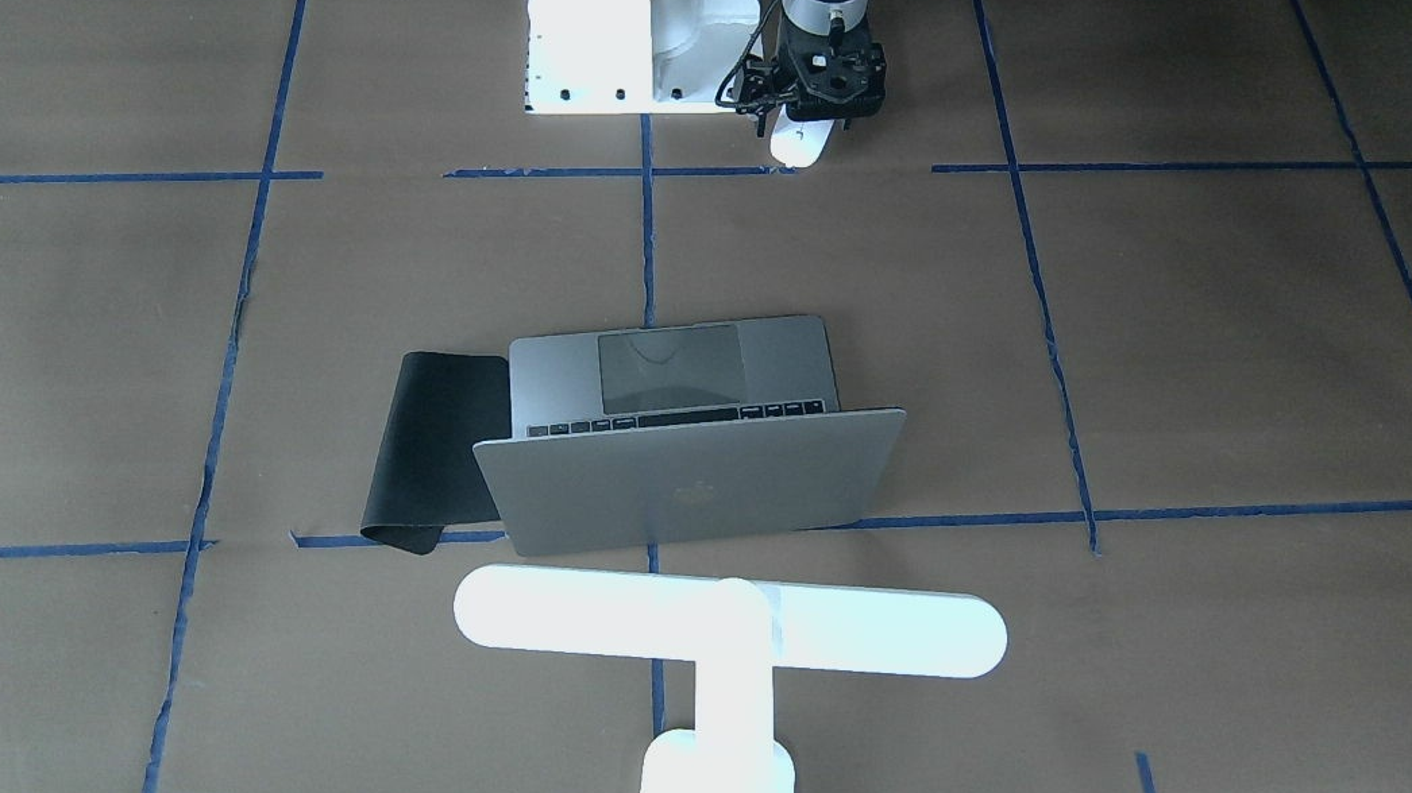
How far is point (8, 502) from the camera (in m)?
0.822
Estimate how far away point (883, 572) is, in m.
0.828
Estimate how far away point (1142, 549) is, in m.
0.848
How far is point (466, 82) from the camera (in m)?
1.034
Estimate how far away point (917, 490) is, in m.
0.861
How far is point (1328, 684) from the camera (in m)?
0.808
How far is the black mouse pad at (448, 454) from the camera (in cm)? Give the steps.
Endpoints: (422, 556), (473, 352)
Real size ≈ 19.9 cm
Size in the image = sqrt((473 - 422)^2 + (556 - 352)^2) = 210 px
Focal length ≈ 930 px
Depth = focal length * real size / size in the image = 930 * 19.9 / 210 = 88.1 cm
